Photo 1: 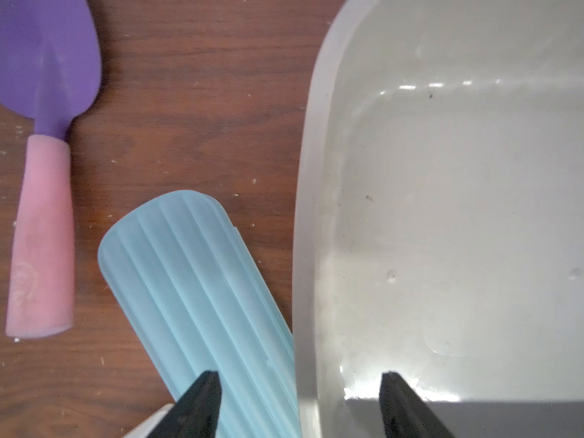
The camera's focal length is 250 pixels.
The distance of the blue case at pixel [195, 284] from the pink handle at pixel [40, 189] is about 97 mm.
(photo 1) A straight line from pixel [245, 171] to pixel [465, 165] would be 138 mm long.
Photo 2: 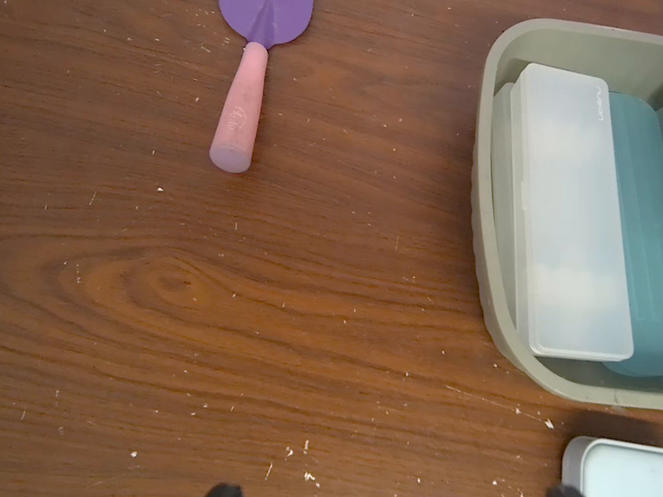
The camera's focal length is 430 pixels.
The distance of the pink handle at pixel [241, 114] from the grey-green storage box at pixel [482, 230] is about 178 mm.
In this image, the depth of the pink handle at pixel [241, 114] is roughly 306 mm.
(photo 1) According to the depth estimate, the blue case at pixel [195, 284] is 144 mm from the camera.
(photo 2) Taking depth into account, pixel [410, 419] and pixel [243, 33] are 304 mm apart.
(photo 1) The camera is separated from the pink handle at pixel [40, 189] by 140 mm.
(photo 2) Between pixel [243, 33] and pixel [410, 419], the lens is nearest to pixel [410, 419].
